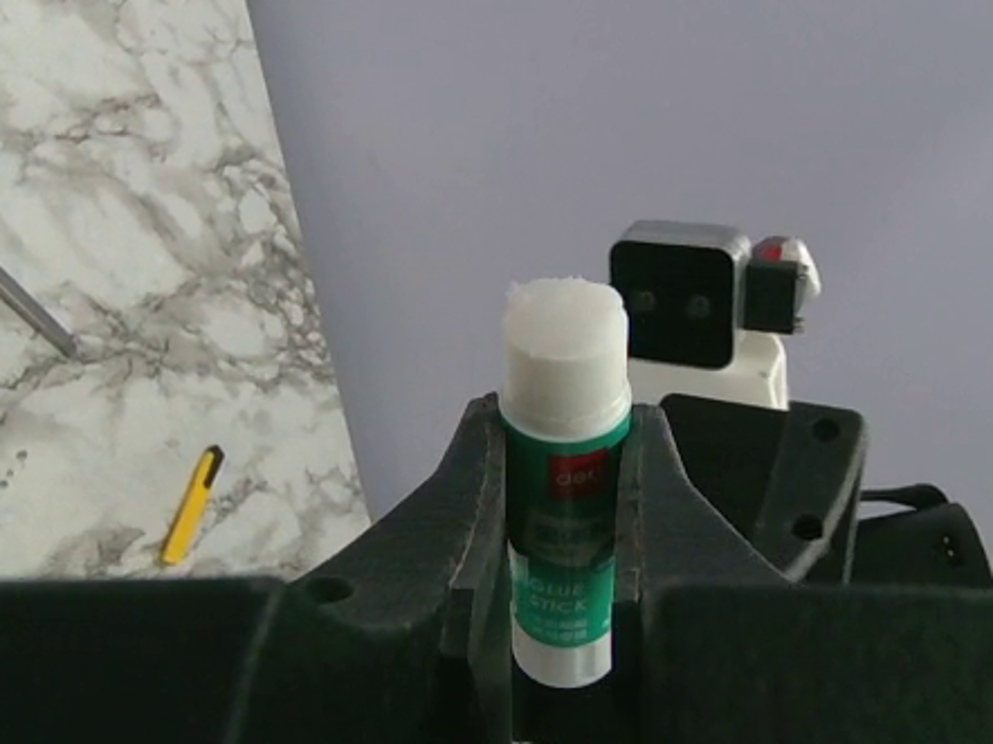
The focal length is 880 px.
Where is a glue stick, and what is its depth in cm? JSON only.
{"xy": [567, 324], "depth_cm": 11.8}
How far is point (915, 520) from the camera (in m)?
0.30
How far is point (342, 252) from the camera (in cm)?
88.2
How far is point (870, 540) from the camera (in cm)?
30.0
